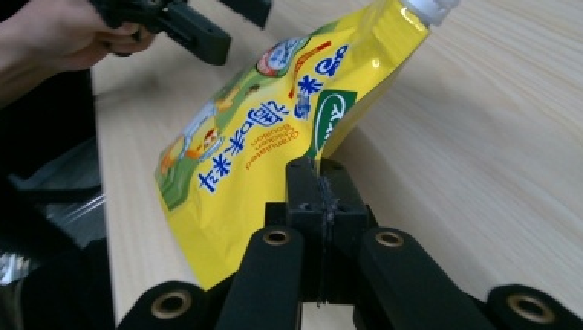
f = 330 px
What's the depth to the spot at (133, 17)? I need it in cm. about 19.0cm
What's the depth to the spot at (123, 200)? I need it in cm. about 24.9cm
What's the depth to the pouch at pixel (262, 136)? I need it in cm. about 14.4cm
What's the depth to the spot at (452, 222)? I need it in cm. about 16.6cm
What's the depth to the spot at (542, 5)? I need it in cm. about 21.9cm
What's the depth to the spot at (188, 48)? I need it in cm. about 19.7cm
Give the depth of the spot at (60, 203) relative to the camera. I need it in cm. about 132.7cm
